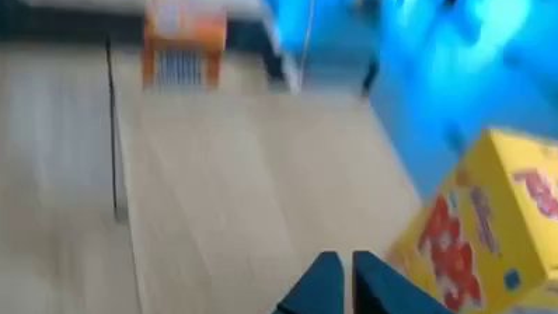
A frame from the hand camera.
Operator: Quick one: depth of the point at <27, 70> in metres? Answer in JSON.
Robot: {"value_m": 0.524}
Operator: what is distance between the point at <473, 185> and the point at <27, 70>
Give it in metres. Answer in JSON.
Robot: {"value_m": 0.504}
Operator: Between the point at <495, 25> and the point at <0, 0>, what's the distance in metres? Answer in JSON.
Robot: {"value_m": 3.122}
